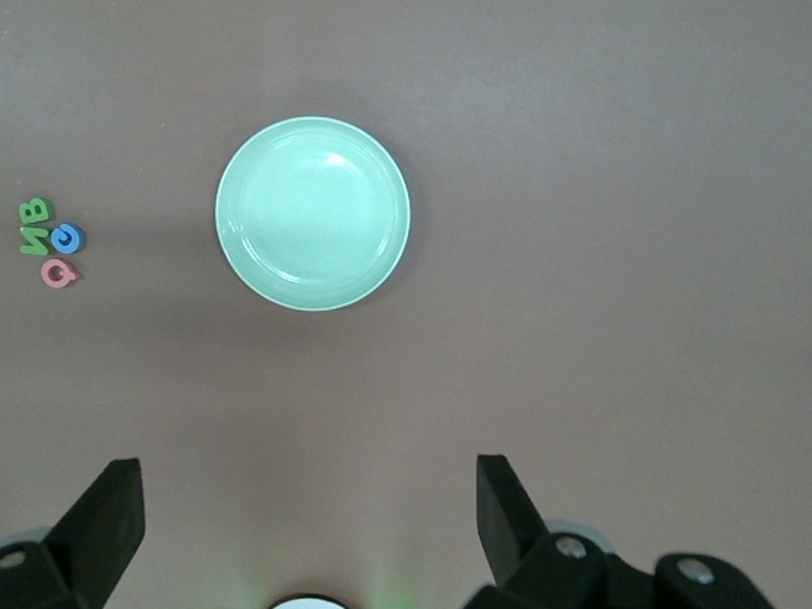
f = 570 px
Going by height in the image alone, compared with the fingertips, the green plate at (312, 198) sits higher.
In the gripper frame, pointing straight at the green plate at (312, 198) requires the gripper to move up.
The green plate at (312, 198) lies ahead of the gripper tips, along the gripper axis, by 17.4 inches.
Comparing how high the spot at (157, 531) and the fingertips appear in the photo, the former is lower.
